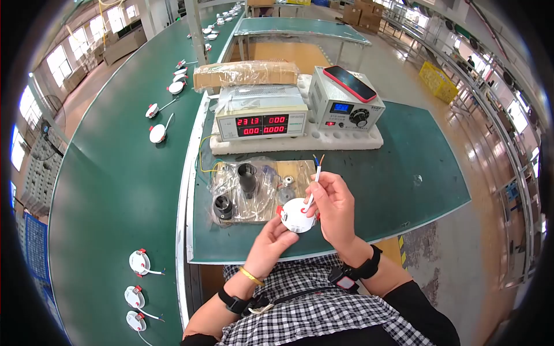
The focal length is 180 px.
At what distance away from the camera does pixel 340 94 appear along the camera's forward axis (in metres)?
0.428

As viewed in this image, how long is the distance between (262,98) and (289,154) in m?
0.182

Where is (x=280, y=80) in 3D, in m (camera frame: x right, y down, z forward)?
(-0.008, -0.255, 0.440)

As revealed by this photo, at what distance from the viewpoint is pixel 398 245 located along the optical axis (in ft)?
3.633

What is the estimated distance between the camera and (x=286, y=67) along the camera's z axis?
1.423 ft

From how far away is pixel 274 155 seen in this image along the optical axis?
0.505 metres

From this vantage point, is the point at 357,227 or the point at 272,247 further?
the point at 357,227

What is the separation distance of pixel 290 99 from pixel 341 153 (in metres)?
0.244

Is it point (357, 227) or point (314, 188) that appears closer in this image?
point (314, 188)

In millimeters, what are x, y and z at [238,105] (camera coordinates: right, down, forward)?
(-105, -160, 385)

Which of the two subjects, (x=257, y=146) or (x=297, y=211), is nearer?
(x=297, y=211)

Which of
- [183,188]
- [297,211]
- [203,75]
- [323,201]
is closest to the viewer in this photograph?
[323,201]

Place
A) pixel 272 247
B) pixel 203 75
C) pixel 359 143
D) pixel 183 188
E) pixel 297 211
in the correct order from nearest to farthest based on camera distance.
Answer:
pixel 272 247, pixel 297 211, pixel 203 75, pixel 183 188, pixel 359 143

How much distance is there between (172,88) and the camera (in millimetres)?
652

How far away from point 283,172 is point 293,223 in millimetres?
170

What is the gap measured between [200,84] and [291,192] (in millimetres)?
394

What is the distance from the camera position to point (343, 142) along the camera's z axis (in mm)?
519

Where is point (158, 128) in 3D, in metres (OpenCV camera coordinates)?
(-0.468, -0.171, 0.529)

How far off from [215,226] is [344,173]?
15.29 inches

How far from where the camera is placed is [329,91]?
427 mm

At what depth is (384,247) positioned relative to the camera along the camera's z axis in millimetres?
1115

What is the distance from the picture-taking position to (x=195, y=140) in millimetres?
523

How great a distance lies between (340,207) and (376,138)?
1.283 feet
